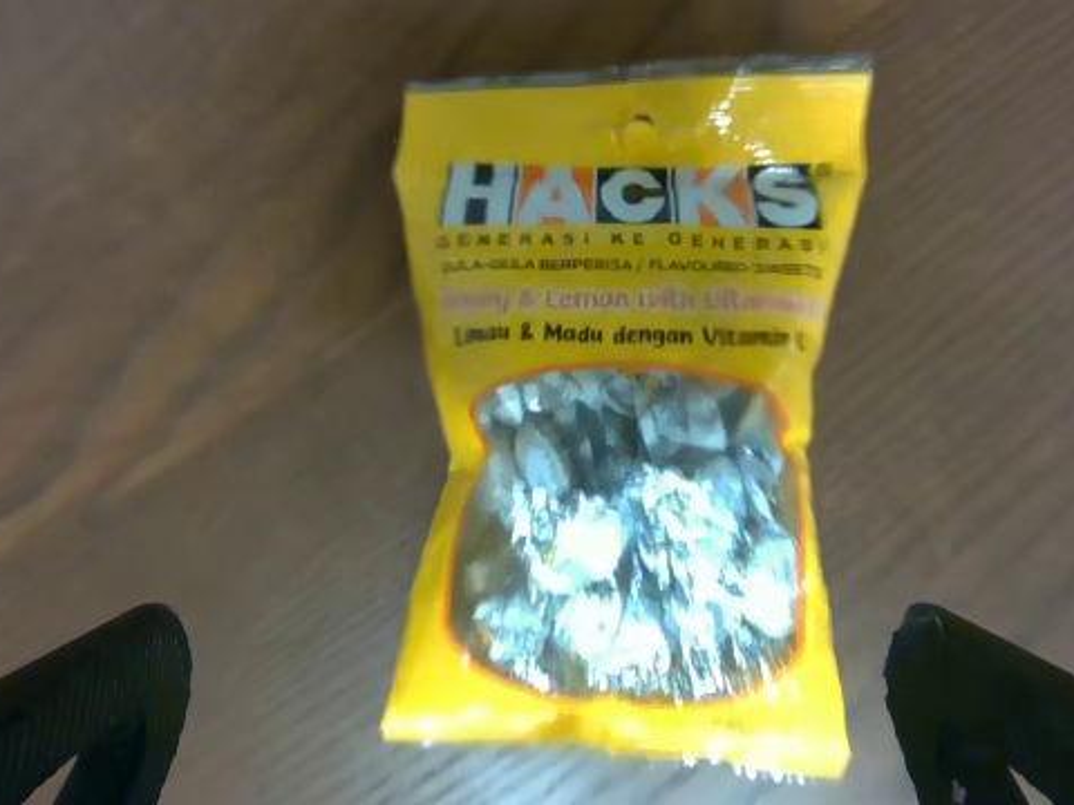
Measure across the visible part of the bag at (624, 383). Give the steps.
Actual span ≈ 15.9 cm
Edge pixels: (612, 749), (635, 68)
Apparent span = √((635 - 612)² + (749 - 68)²) = 681 px
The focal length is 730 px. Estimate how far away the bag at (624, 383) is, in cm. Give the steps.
Distance from the camera = focal length · actual span / apparent span = 730 · 15.9 / 681 = 17.0 cm
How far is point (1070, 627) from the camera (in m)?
0.180
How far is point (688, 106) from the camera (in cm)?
16.9
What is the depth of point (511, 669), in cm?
16.4
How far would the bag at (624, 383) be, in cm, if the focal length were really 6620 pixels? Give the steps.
Distance from the camera = focal length · actual span / apparent span = 6620 · 15.9 / 681 = 154.6 cm
